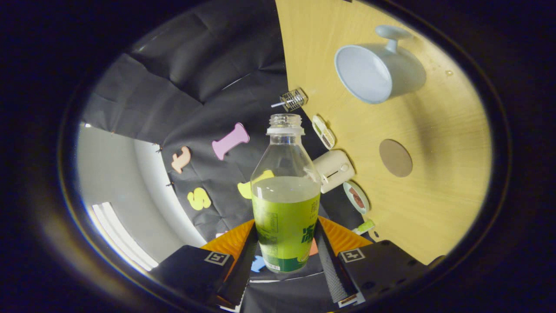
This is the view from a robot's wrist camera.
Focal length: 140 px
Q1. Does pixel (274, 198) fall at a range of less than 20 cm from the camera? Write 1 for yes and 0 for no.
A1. 1

